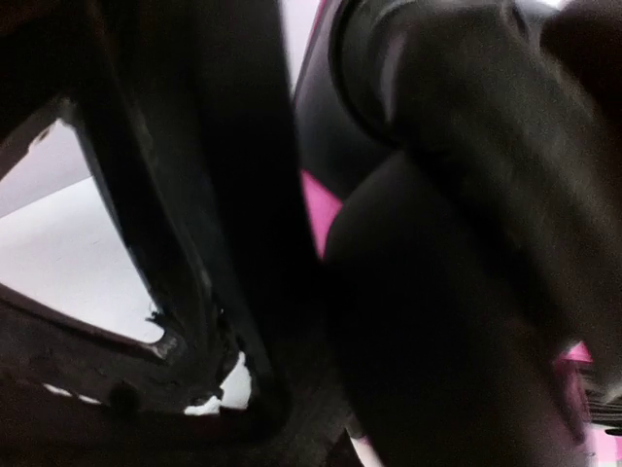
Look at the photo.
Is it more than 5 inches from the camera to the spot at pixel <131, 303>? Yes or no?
yes
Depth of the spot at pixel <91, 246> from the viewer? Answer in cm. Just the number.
26
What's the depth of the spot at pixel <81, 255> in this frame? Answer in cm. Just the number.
25
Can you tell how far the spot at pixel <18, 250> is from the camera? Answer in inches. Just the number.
9
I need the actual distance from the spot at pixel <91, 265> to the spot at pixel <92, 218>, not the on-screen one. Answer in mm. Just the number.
69
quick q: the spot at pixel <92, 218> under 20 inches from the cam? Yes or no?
yes
